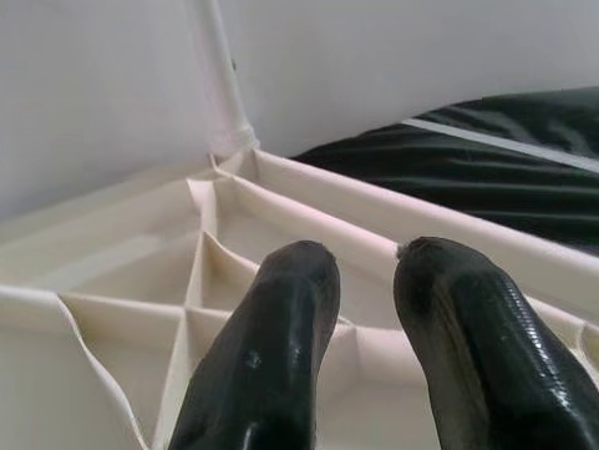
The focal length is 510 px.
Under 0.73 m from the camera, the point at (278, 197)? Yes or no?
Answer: yes
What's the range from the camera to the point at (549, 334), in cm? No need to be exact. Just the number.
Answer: 6
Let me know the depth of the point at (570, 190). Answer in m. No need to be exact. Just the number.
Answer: 0.40
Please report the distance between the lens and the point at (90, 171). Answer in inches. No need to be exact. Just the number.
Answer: 19
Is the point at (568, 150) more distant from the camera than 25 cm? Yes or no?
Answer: yes
